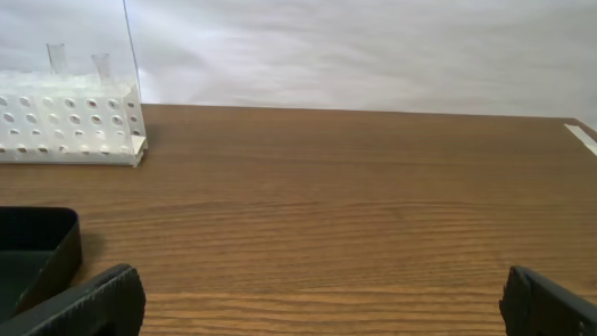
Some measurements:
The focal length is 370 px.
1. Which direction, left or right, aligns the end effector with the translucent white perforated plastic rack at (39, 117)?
Left for the translucent white perforated plastic rack at (39, 117).
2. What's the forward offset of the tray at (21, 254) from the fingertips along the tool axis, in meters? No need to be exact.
I'd say 0.14 m.
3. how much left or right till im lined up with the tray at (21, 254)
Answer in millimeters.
Looks like 266 mm left.
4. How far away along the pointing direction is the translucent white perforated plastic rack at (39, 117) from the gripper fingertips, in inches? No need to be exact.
It's 11 in.
